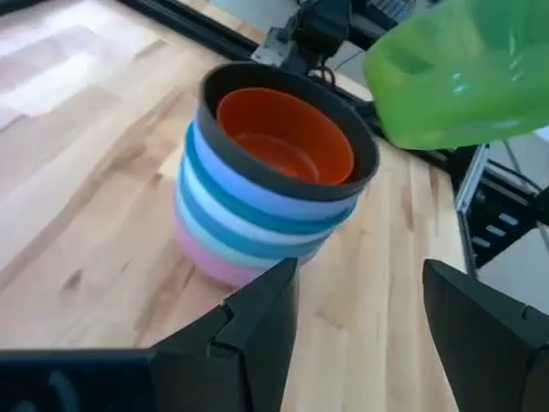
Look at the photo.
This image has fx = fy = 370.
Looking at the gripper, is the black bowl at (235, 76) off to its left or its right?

left

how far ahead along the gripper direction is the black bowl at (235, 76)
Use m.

0.225

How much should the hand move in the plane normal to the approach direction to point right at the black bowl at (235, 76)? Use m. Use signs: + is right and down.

-0.087, -0.055

